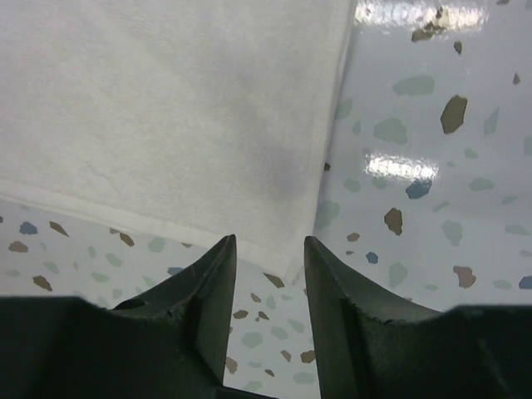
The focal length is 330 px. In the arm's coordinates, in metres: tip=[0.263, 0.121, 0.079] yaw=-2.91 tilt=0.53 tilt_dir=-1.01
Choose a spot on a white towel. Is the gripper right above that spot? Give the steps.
White towel: pixel (165, 108)
Where the gripper would land: (291, 191)
Gap right in the image ≈ -0.080 m
Gap up in the image ≈ 0.053 m
Image right, in the arm's axes = (cos(yaw), sin(yaw)) = (cos(-2.91), sin(-2.91)) = (-0.973, -0.230)
Image up, in the arm's axes = (-sin(yaw), cos(yaw)) = (0.230, -0.973)
Move = gap right × image right + gap up × image up = -0.080 × (-0.973, -0.230) + 0.053 × (0.230, -0.973) = (0.090, -0.033) m
Target = tip + move = (0.263, 0.121) + (0.090, -0.033) = (0.353, 0.088) m
Distance to move = √(0.090² + (-0.033)²) = 0.096 m
Lined up (within 0.02 m)? 0.096 ≥ 0.02, so no
